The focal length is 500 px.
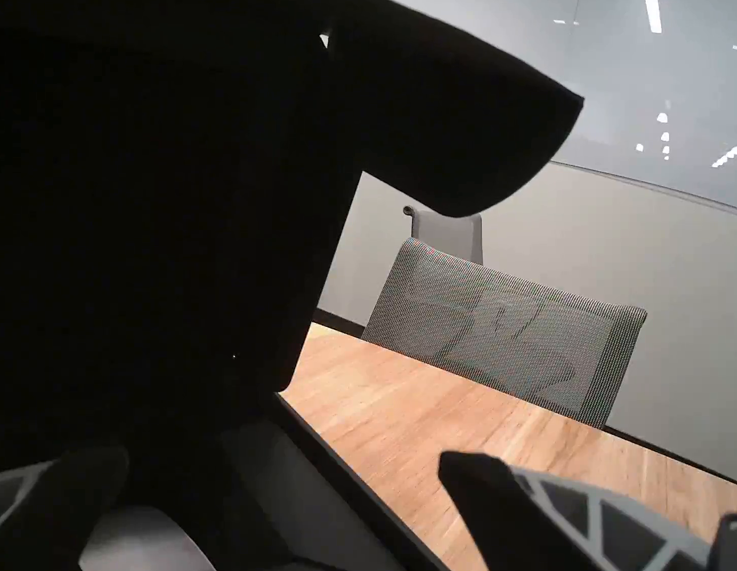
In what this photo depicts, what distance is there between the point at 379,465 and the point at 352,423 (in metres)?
0.083

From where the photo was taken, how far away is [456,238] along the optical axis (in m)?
1.838

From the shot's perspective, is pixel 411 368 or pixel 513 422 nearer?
pixel 513 422

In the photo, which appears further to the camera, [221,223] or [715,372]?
[715,372]

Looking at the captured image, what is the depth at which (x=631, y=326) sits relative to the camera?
80.8 cm

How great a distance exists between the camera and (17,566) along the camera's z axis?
6.4 cm

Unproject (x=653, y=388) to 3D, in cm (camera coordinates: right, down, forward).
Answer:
(128.7, 44.6, 222.3)

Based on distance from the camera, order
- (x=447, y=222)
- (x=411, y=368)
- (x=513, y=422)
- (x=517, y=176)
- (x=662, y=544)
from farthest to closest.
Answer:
1. (x=447, y=222)
2. (x=411, y=368)
3. (x=513, y=422)
4. (x=517, y=176)
5. (x=662, y=544)

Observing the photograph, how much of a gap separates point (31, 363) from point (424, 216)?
1.518 meters

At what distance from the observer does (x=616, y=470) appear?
634 millimetres

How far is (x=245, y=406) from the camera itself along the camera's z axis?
0.277 meters

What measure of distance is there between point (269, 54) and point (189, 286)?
0.125 m

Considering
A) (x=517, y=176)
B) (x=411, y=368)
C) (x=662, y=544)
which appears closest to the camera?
(x=662, y=544)

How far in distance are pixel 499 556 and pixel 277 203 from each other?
0.703ft

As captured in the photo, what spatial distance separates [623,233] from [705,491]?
182.0 cm

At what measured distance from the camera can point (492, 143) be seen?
18.3 centimetres

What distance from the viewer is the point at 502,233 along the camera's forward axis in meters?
2.505

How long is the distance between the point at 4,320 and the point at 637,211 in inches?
95.90

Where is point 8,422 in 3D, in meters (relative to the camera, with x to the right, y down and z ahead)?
(-0.179, 0.068, 0.209)

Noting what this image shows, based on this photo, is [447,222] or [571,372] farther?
[447,222]

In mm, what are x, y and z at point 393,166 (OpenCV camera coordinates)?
(12, -53, 224)

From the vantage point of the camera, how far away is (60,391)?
0.773 ft

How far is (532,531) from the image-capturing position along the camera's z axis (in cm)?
7.4
